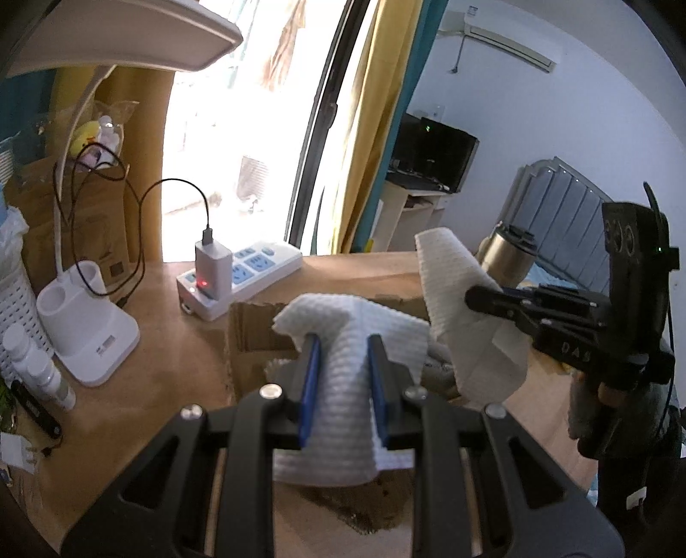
What is the range offset of the box at pixel (253, 331) behind the cloth at pixel (343, 386)? Roughly 0.146 m.
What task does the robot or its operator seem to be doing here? Handling white tissues or cloths over a box
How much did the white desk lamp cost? Can't tell from the photo
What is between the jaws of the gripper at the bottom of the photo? A white, textured sheet that looks like a tissue or cloth is between the jaws.
Find the depth of pixel (326, 228). Roughly 1.080 m.
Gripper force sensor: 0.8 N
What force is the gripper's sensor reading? The gripper's force sensor reads 0.8 N.
